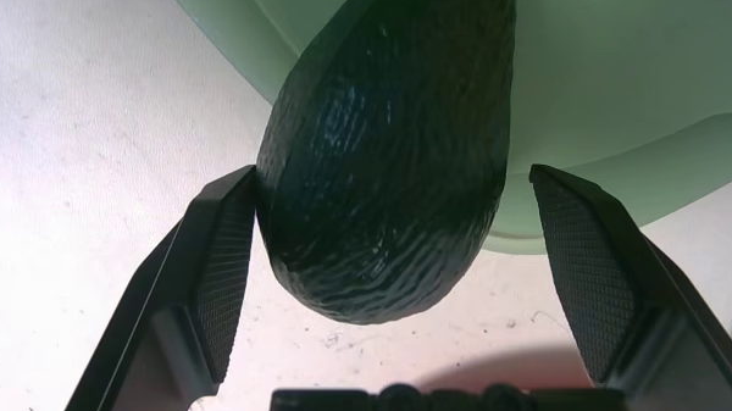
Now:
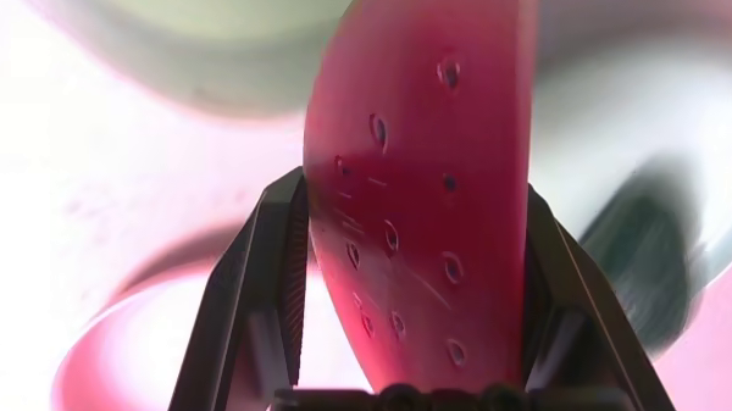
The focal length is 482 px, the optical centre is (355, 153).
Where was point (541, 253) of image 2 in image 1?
on the gripper
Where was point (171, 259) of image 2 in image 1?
hidden
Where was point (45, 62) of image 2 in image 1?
hidden
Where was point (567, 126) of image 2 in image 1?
out of view
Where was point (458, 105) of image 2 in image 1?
moved
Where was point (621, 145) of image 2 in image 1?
out of view
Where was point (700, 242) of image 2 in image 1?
out of view
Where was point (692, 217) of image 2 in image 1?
out of view
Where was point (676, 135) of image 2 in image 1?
out of view
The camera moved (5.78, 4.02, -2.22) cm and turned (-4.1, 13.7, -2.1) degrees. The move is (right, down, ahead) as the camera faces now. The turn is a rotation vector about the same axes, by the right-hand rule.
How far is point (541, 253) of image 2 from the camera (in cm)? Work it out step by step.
In image 1: it moves with the camera, so can't triangulate
Estimated depth ~ 9.2 cm
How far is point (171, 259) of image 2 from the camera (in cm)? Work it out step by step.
In image 1: hidden, so can't triangulate
Estimated depth ~ 23.2 cm
